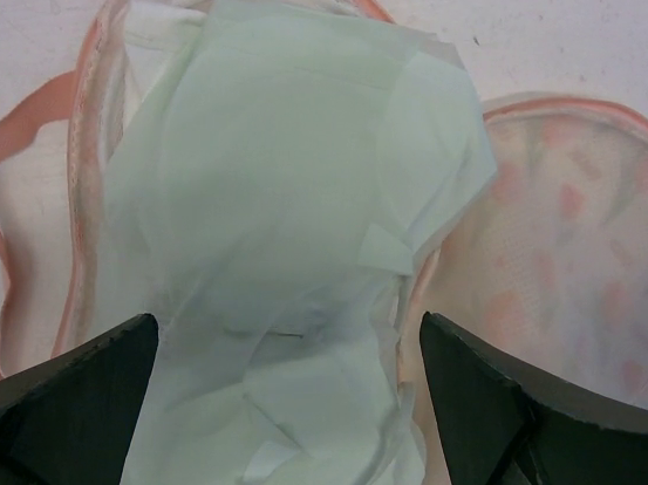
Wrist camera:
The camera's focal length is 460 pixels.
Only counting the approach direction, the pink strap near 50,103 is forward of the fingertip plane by 12 centimetres.
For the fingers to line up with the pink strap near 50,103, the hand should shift 12 centimetres to the left.
